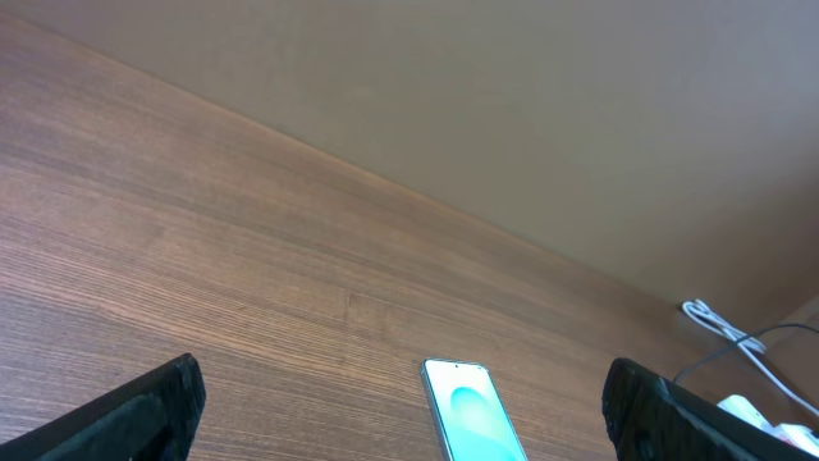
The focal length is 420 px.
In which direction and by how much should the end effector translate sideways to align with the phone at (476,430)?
Something like 5.1 centimeters to the right.
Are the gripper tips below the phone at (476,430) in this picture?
No.
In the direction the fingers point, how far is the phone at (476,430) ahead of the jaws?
Roughly 14.6 centimeters.
